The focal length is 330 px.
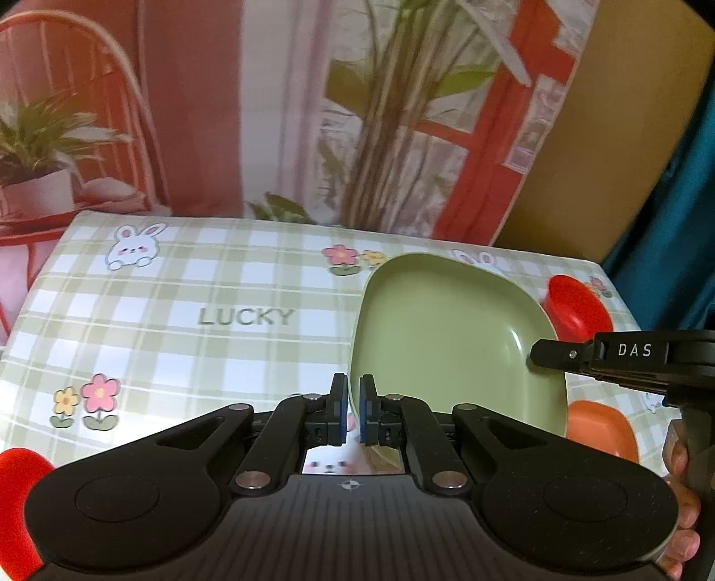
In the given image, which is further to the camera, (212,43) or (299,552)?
(212,43)

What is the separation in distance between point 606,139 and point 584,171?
0.073 meters

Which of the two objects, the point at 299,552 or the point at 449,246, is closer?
the point at 299,552

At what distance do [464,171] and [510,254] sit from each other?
0.531 feet

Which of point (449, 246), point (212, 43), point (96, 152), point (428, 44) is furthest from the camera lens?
point (449, 246)

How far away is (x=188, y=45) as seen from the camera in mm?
233

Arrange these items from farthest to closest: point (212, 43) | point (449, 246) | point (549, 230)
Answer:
point (549, 230)
point (449, 246)
point (212, 43)

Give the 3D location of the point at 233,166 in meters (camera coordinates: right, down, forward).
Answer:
(-0.148, -0.171, 0.384)

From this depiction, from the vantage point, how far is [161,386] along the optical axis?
0.247 meters

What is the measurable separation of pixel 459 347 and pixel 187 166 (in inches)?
15.21

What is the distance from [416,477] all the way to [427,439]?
0.014 meters

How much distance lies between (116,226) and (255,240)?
209 mm

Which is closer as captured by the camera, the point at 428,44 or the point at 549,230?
the point at 428,44

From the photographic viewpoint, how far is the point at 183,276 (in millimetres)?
329

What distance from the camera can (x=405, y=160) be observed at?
0.395m

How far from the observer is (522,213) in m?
0.482

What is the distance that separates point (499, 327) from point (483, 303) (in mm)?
21

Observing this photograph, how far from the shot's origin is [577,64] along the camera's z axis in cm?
26.1

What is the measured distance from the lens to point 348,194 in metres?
0.440

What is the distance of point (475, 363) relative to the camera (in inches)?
7.75

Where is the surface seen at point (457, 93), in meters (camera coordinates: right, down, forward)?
(0.128, -0.240, 0.316)

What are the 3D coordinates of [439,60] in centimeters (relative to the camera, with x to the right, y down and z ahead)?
(10.1, -26.1, 28.2)

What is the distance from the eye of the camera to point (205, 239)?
373 mm
